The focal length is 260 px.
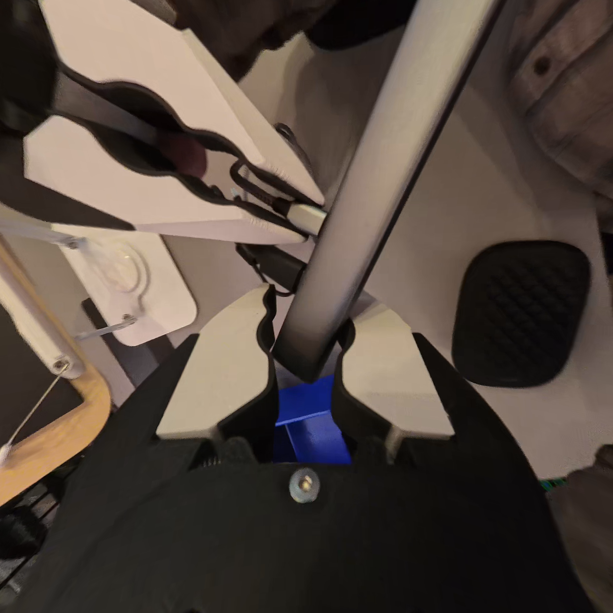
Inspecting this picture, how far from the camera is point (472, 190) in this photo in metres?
0.290

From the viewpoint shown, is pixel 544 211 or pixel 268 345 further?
pixel 544 211

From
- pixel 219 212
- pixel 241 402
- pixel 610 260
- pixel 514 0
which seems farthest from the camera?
pixel 610 260

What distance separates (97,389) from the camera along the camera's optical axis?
0.257 m

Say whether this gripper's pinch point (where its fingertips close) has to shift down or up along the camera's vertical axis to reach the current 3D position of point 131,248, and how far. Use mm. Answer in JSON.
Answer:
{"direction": "up", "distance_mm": 73}

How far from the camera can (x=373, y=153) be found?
0.073m

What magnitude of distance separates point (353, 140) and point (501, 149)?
0.515 ft

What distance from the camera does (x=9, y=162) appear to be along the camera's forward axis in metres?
0.090

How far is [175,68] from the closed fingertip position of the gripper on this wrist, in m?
0.098

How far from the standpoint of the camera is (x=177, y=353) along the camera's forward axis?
8.3 cm

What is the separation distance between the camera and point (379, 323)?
0.316 feet

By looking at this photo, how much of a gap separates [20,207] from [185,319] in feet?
1.055

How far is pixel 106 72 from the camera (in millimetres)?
80

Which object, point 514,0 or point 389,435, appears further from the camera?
point 514,0

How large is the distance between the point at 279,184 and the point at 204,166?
0.088m

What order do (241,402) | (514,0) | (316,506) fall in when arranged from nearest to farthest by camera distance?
(316,506), (241,402), (514,0)

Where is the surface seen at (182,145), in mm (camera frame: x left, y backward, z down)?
(65, -135, -85)

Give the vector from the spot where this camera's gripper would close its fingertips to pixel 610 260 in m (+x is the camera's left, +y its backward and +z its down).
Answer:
(-0.416, -0.210, -0.053)

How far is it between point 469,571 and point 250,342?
0.234 ft

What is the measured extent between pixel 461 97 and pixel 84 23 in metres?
0.325

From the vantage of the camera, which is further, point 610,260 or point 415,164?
point 610,260

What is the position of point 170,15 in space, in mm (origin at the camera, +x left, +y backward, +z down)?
(40, -75, -85)

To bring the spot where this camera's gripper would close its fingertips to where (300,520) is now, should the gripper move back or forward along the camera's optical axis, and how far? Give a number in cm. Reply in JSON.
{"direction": "back", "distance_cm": 9.8}

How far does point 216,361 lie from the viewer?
80mm

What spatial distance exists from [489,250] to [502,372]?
0.157 metres

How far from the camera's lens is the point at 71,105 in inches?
3.94

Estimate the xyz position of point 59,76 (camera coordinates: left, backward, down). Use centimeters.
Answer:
(9.1, -9.5, -8.5)
